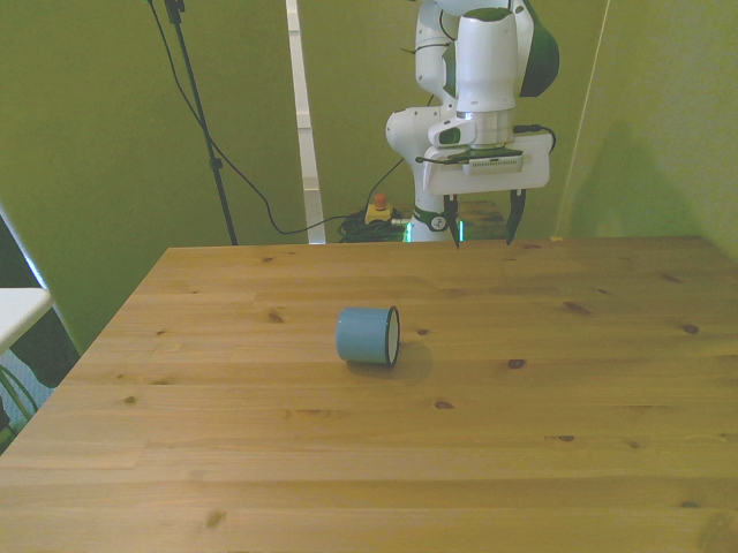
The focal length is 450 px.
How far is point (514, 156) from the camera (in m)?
0.697
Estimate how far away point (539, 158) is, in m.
0.695
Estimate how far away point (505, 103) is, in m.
0.644
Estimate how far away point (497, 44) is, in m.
0.605
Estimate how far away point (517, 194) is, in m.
0.729
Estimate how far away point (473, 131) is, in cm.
66.0
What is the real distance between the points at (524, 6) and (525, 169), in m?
0.282
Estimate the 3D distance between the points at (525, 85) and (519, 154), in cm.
11.4
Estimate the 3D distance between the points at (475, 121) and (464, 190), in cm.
11.0
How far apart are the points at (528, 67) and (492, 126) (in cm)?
12.8
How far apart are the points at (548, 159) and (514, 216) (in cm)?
10.1
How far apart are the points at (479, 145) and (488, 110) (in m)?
0.051
